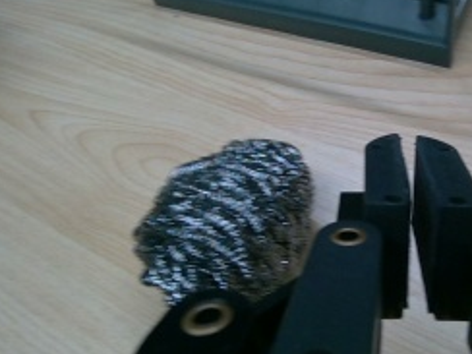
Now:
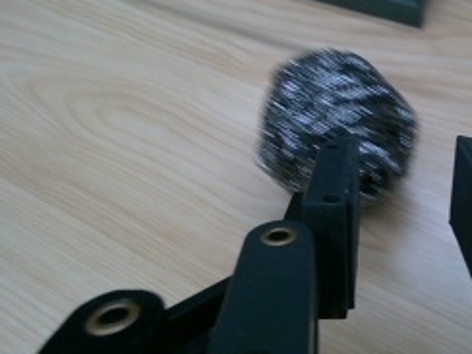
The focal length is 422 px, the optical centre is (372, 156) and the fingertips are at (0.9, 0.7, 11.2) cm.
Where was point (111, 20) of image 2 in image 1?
[152, 73]
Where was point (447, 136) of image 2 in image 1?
out of view
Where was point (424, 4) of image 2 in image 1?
[452, 44]
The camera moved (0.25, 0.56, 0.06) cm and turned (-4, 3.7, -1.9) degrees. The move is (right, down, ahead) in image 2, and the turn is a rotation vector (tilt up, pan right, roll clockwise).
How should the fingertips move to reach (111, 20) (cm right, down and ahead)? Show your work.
Match in image 1: (152, 73)
Lens distortion: small
Without the rotation = (152, 73) rotated by (4, -3.7, 1.9) degrees = (115, 30)
Parallax in y = 30 - 20 = 10 px
Pixels from centre = 30 - 156 = -126 px
Depth = (focal length × move down - pixels from centre × move ahead) / parallax = (422 × 0.56 - (-126) × 0.06) / 10 = (236.32 - (-7.56)) / 10 = 243.88 / 10 = 24.4 cm
Right of the camera ≈ -15.3 cm
Down from the camera ≈ -8.0 cm
From the fingertips = (right, down, depth) - fingertips = (-15.3, -8.0, 24.4) - (0.9, 0.7, 11.2) = (-16.2, -8.7, 13.2) cm
If I closed now, would that point be between the fingertips? no
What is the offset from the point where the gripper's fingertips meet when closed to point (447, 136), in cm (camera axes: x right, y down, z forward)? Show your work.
Match in image 1: out of view, so can't triangulate
Depth by eye ≈ 18.0 cm
Right of the camera = (x - centre x) × depth / focal length = (447 - 372) × 18.0 / 422 = 3.2 cm
Down from the camera = (y - centre y) × depth / focal length = (136 - 156) × 18.0 / 422 = -0.9 cm
From the fingertips = (right, down, depth) - fingertips = (3.2, -0.9, 18.0) - (0.9, 0.7, 11.2) = (2.3, -1.6, 6.8) cm
If I closed now, would that point be between the fingertips? no
